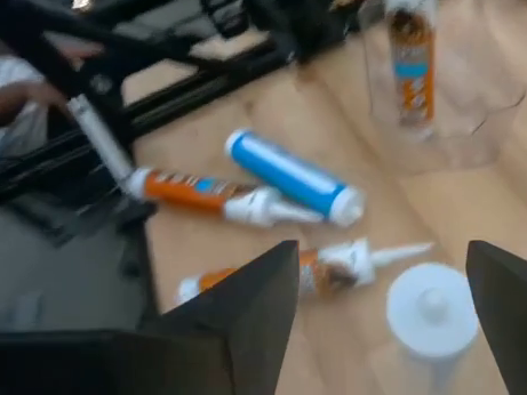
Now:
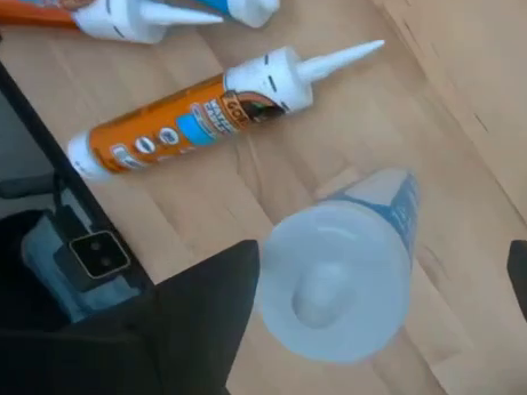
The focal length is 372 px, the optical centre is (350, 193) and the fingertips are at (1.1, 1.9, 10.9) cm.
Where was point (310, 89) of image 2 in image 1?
[375, 271]
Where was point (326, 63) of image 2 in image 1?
[391, 254]
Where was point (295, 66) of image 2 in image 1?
[371, 251]
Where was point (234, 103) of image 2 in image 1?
[323, 268]
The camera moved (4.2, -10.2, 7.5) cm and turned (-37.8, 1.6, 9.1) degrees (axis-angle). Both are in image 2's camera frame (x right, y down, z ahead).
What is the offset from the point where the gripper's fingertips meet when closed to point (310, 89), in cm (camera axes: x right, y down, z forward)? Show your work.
Match in image 1: (375, 271)
Lens distortion: small
Corrected for the turn = (375, 271) rotated by (37.8, -1.6, -9.1) degrees = (358, 8)
Shift in y = 8 - 89 = -81 px
Pixels from centre = 8 - 193 = -185 px
Depth = (focal length · move down - pixels from centre · move ahead) / shift = (372 · (-10.2) - (-185) · 7.5) / (-81) = (-3794.4 - (-1387.5)) / (-81) = -2406.9 / (-81) = 29.7 cm
Right of the camera = (x - centre x) · depth / focal length = (310 - 350) · 29.7 / 372 = -3.2 cm
Down from the camera = (y - centre y) · depth / focal length = (89 - 193) · 29.7 / 372 = -8.3 cm
Offset = (right, down, depth) - fingertips = (-3.2, -8.3, 29.7) - (1.1, 1.9, 10.9) = (-4.3, -10.2, 18.8) cm
If I closed now, would that point be between the fingertips? no
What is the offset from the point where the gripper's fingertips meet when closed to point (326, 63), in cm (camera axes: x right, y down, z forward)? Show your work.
Match in image 1: (391, 254)
Lens distortion: small
Corrected for the turn = (391, 254) rotated by (37.8, -1.6, -9.1) degrees = (373, -15)
Shift in y = -15 - 63 = -78 px
Pixels from centre = -15 - 193 = -208 px
Depth = (focal length · move down - pixels from centre · move ahead) / shift = (372 · (-10.2) - (-208) · 7.5) / (-78) = (-3794.4 - (-1560)) / (-78) = -2234.4 / (-78) = 28.6 cm
Right of the camera = (x - centre x) · depth / focal length = (326 - 350) · 28.6 / 372 = -1.8 cm
Down from the camera = (y - centre y) · depth / focal length = (63 - 193) · 28.6 / 372 = -10.0 cm
Offset = (right, down, depth) - fingertips = (-1.8, -10.0, 28.6) - (1.1, 1.9, 10.9) = (-2.9, -11.9, 17.7) cm
If I closed now, would that point be between the fingertips? no
